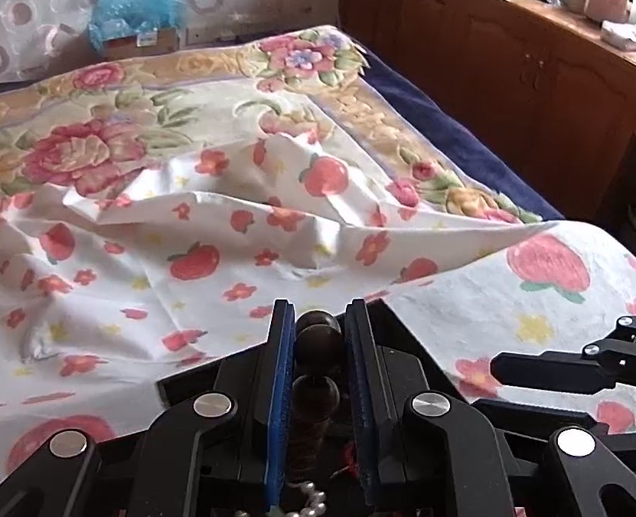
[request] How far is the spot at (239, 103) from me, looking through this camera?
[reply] The spot at (239, 103) sits about 103.7 centimeters away.
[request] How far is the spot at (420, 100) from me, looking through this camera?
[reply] The spot at (420, 100) sits about 111.5 centimeters away.
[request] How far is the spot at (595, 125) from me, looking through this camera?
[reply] The spot at (595, 125) sits about 116.0 centimeters away.
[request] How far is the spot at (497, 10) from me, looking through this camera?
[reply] The spot at (497, 10) sits about 129.8 centimeters away.
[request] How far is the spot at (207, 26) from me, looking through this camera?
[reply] The spot at (207, 26) sits about 175.7 centimeters away.
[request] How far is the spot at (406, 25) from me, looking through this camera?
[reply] The spot at (406, 25) sits about 169.0 centimeters away.
